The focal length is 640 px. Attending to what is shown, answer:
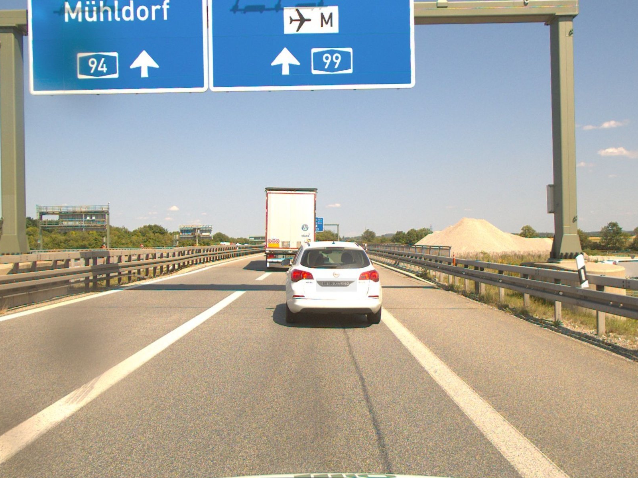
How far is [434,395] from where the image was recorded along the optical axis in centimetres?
643

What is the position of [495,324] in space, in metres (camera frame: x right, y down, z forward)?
(3.16, 1.46, 11.58)

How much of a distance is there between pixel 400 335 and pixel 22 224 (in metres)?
11.5

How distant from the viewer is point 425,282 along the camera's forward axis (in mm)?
23056

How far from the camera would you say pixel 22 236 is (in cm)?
1695

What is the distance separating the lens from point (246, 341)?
31.5 feet

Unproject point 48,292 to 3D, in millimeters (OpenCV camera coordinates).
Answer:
(-7329, 1382, 17387)

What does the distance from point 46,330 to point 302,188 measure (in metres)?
21.9

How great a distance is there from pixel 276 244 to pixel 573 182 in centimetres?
1810

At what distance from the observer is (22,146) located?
1692 centimetres

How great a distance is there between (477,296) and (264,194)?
15943 millimetres

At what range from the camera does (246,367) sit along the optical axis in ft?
24.9

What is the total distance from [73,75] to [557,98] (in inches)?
497

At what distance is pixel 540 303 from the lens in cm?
1474

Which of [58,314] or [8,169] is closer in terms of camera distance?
[58,314]

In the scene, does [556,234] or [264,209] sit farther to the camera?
[264,209]

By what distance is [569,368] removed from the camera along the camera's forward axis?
7753 millimetres

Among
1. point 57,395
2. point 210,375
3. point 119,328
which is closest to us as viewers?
point 57,395

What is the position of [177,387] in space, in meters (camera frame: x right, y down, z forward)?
(-1.47, 1.47, 6.65)

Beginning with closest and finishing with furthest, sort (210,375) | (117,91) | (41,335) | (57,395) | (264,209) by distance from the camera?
(57,395) < (210,375) < (41,335) < (117,91) < (264,209)

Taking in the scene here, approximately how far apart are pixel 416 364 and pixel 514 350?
5.38 ft

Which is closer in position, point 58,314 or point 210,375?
point 210,375

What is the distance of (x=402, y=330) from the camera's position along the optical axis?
10835mm
